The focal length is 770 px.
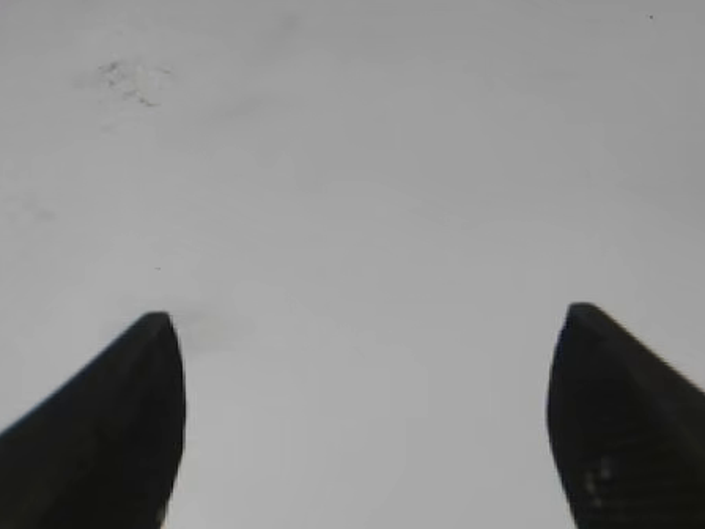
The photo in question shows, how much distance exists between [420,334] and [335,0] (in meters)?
0.258

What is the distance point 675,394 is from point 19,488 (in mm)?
72

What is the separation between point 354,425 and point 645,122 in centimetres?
24.7

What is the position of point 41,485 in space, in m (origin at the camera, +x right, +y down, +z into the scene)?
(-0.029, 0.021, 0.076)

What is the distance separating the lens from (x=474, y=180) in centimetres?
42.1

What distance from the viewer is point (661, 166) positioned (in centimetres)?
42.2

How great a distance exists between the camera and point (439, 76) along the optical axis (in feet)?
1.534

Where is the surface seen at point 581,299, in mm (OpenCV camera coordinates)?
(112, 17, 378)

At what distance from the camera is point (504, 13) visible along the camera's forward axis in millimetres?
499

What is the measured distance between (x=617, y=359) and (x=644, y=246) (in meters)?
0.316

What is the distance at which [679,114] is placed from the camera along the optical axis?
17.45 inches

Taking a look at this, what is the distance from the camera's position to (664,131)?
1.430ft

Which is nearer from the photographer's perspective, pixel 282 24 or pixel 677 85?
pixel 677 85

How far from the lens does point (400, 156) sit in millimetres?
433

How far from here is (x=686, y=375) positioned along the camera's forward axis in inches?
13.99

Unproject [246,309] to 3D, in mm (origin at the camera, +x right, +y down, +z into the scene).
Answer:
(-52, 22, 382)

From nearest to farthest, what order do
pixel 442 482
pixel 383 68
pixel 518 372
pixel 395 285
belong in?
pixel 442 482
pixel 518 372
pixel 395 285
pixel 383 68

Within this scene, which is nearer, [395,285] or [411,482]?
[411,482]

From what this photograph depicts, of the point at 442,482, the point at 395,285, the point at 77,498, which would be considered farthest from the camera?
the point at 395,285

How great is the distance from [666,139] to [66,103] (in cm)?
35.2

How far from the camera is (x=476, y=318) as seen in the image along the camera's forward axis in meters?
0.374

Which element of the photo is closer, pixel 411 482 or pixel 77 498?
pixel 77 498

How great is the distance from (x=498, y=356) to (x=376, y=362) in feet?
0.186
